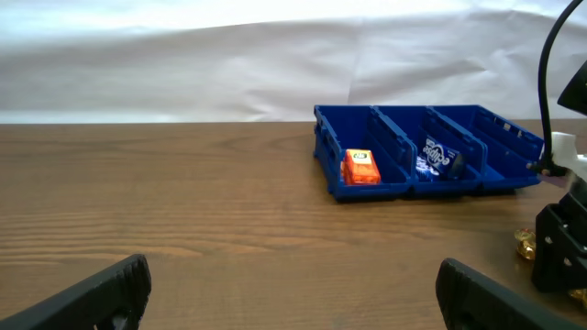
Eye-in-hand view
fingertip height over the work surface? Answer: Roughly 17.4 cm.
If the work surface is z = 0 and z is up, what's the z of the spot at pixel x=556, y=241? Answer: Roughly 7.2 cm.
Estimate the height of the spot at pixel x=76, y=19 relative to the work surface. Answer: Roughly 18.8 cm.
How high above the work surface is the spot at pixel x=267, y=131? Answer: Roughly 0.0 cm.
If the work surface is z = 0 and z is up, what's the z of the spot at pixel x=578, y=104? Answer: Roughly 18.8 cm.
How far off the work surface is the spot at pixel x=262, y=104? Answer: Roughly 4.5 cm.
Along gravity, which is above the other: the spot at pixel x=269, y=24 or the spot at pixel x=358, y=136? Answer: The spot at pixel x=269, y=24.
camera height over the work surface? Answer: Roughly 25.5 cm.
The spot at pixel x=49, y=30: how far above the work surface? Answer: Roughly 16.9 cm.
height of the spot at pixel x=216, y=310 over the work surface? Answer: Roughly 0.0 cm.
